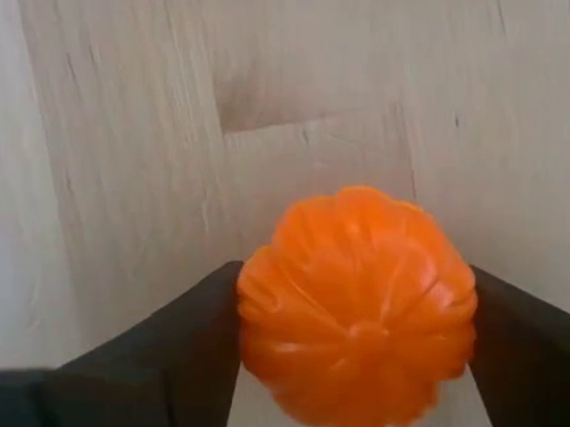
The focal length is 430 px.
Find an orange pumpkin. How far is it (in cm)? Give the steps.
Location: (357, 292)
Opposite edges: (276, 400), (436, 224)
Span in pixels = sqrt((436 - 276)^2 + (400 - 224)^2) = 238 px
Physical span: about 4.7 cm
Distance = focal length * physical span / span in pixels = 430 * 4.7 / 238 = 8.5 cm
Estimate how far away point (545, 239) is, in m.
0.114
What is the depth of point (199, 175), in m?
0.113
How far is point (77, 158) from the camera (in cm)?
11.3
